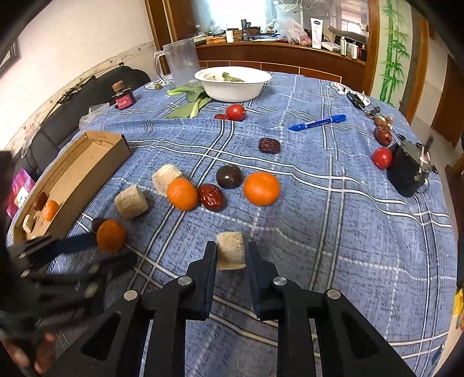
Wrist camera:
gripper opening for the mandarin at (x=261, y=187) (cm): 3.4
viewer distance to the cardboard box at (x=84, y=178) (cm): 18.3
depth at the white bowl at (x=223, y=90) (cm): 27.9
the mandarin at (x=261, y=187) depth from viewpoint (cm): 15.7
